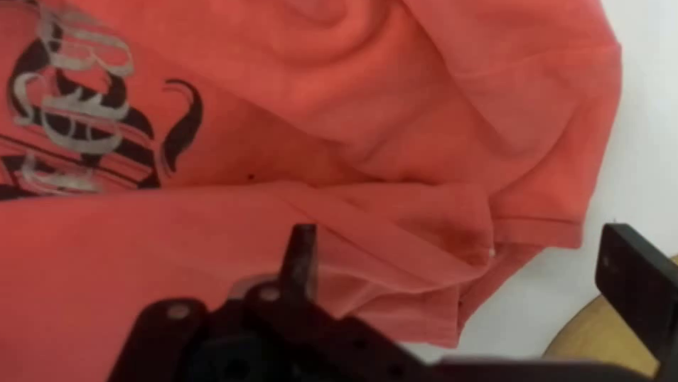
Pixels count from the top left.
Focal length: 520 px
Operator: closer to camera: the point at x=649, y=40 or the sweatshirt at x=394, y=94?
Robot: the sweatshirt at x=394, y=94
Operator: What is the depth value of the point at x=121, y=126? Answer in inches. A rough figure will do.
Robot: roughly 6 in
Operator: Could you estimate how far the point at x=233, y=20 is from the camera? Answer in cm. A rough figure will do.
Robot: roughly 15 cm
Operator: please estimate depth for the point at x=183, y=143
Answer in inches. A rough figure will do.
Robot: roughly 7 in
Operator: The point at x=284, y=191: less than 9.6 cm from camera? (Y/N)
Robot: N
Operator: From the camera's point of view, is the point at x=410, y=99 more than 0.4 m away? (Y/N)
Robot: N
